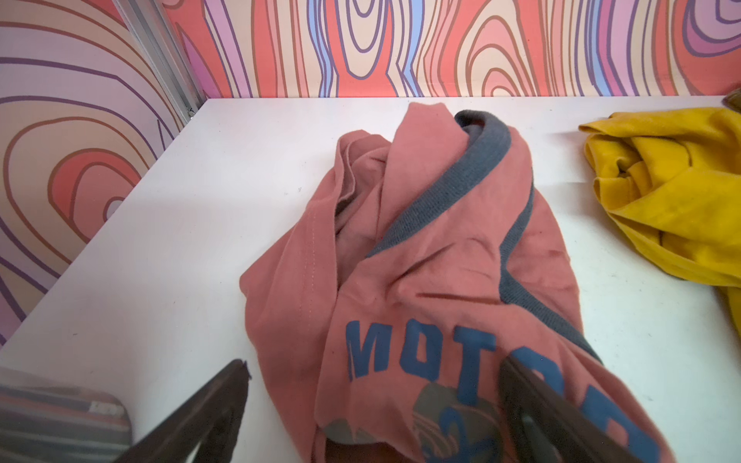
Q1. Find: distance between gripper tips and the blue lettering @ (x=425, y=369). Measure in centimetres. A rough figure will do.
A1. 2 centimetres

